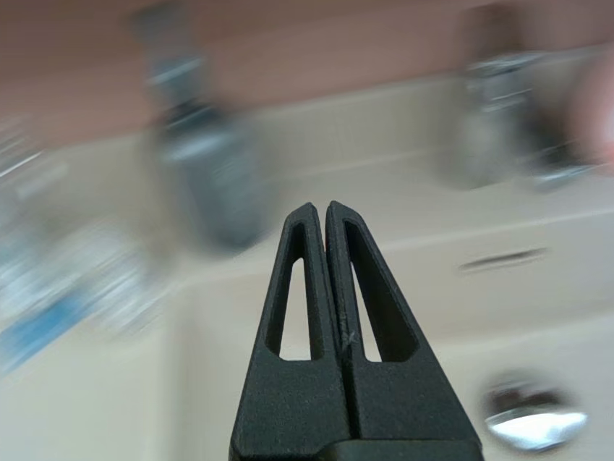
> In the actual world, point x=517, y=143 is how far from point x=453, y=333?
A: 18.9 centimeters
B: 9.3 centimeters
A
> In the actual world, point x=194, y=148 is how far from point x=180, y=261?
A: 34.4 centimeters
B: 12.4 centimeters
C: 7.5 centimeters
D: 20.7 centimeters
B
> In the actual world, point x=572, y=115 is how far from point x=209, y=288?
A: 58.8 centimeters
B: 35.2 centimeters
B
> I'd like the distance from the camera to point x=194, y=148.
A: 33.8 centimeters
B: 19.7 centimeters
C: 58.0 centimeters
A
